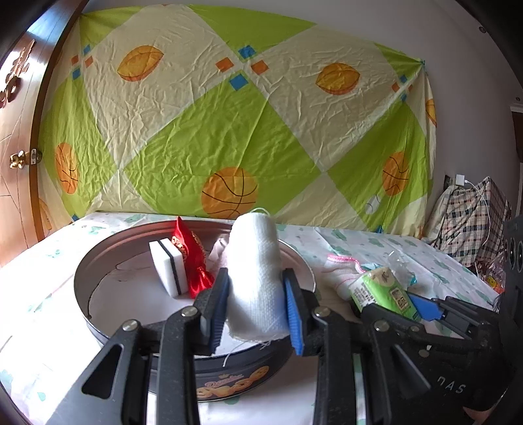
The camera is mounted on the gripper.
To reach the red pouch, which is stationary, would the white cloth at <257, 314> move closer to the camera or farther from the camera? Farther.
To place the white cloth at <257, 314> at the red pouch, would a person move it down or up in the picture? Up.
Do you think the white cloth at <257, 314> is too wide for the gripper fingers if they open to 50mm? No.
